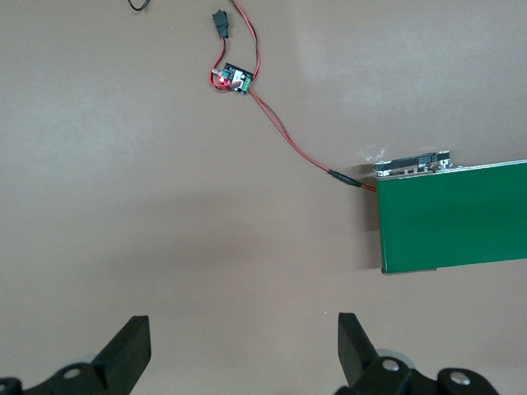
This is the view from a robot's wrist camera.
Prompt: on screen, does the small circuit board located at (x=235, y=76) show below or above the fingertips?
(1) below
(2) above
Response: 2

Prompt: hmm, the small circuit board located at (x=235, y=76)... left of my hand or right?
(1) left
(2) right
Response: 1

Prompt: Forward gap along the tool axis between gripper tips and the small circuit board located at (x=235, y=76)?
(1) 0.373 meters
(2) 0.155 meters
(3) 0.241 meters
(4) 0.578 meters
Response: 1

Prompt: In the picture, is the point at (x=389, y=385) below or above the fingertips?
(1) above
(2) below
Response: 2

